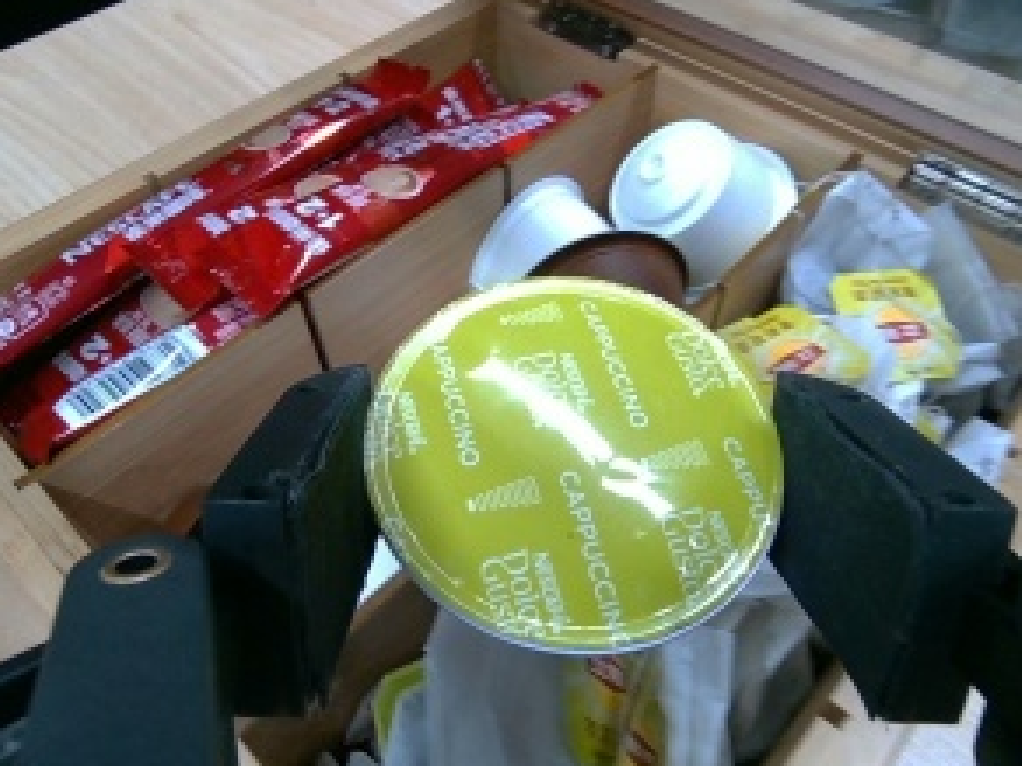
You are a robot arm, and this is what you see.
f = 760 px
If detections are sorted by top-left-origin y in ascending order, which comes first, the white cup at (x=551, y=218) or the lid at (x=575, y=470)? The white cup
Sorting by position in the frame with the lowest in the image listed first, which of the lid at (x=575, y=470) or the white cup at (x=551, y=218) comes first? The lid
